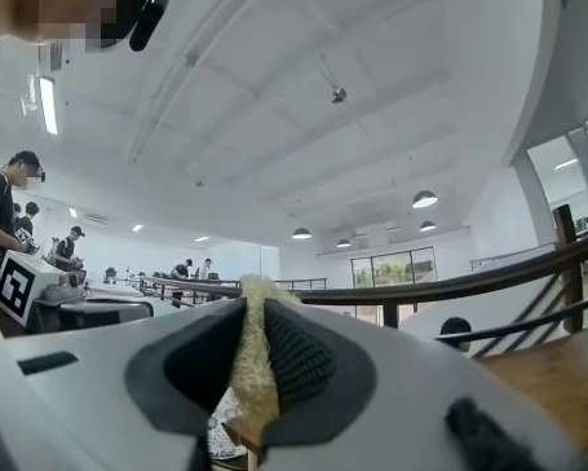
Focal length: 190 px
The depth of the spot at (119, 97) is 1.73 m.
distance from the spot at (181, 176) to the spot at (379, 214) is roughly 6.35 m
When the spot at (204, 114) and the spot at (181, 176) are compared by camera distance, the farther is the spot at (181, 176).
